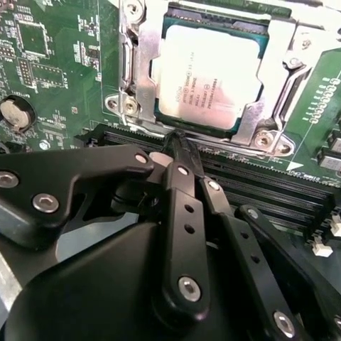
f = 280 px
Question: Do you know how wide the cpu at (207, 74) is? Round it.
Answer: about 5 cm

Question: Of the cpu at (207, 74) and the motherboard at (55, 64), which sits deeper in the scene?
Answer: the motherboard

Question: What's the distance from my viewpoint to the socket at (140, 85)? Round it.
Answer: about 14 cm

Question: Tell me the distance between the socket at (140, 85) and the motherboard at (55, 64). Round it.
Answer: about 5 cm

